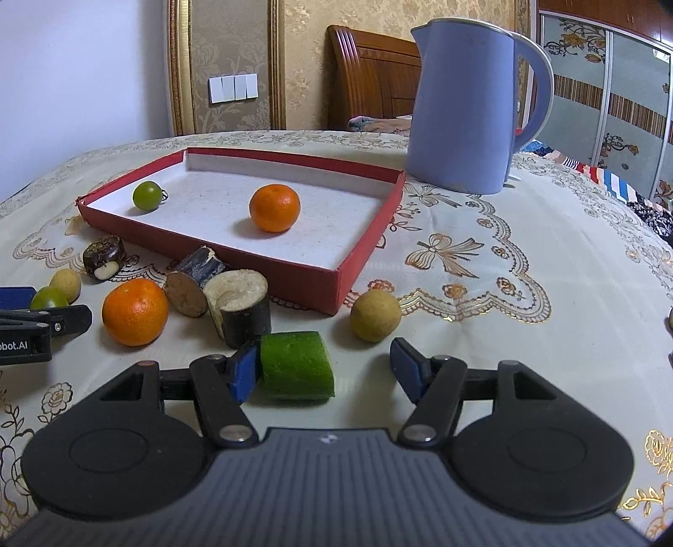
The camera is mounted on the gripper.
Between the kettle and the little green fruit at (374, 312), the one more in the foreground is the little green fruit.
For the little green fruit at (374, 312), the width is 0.027 metres.
